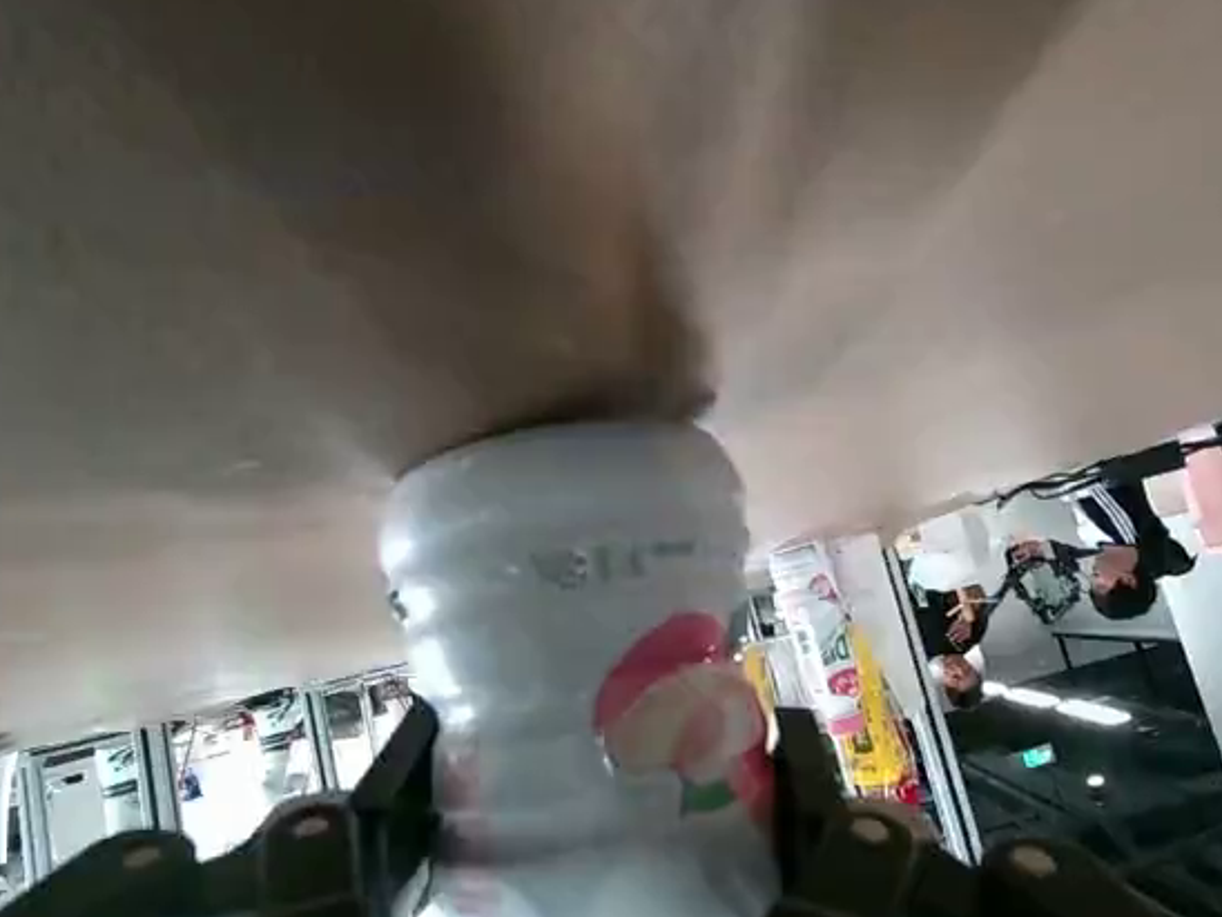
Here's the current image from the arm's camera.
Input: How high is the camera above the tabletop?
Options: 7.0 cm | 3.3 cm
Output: 3.3 cm
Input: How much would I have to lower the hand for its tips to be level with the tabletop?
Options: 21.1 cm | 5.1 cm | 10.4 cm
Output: 5.1 cm
